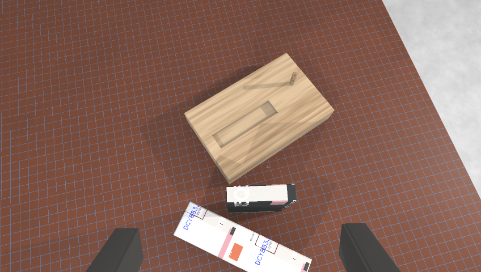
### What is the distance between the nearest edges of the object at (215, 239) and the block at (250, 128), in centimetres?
Approx. 3.4 centimeters.

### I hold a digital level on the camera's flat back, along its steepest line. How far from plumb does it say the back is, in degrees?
Approx. 71°.

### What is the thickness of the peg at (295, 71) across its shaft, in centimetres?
Approx. 0.5 centimeters.

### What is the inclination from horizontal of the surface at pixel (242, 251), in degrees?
Approx. 0°.

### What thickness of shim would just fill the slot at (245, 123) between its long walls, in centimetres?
Approx. 1.6 centimeters.

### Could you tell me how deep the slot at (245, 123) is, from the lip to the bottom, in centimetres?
Approx. 0.5 centimeters.

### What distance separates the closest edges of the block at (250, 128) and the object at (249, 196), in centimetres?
Approx. 1.6 centimeters.

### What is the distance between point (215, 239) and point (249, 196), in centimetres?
Approx. 4.1 centimeters.

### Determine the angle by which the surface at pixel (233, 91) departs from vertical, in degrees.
Approx. 90°.

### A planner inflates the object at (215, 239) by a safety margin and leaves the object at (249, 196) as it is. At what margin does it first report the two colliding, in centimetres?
Approx. 0.8 centimeters.

